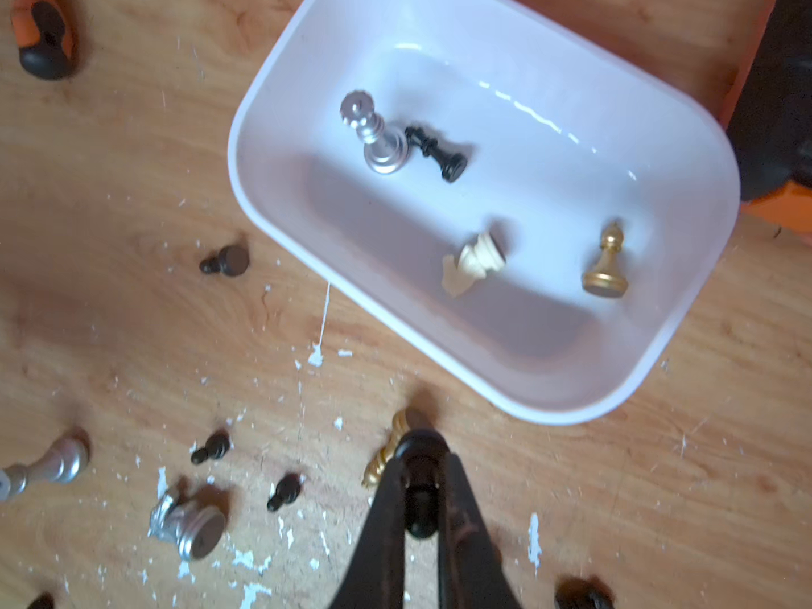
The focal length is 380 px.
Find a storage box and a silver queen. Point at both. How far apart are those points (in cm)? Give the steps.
Storage box: at (267, 102), depth ≈ 22.5 cm
Silver queen: at (371, 132), depth ≈ 22.1 cm
Difference across the image ≈ 6.4 cm
Depth difference = 22.5 − 22.1 = 0.4 cm
Distance = √(difference across the image² + depth difference²) = √(6.4² + 0.4²) = 6.4 cm
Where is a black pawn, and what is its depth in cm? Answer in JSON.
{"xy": [419, 497], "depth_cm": 9.1}
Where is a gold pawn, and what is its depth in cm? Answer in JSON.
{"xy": [606, 263], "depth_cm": 22.7}
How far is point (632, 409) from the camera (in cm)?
23.5
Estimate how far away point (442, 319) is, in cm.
25.4
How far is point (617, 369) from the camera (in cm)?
18.9
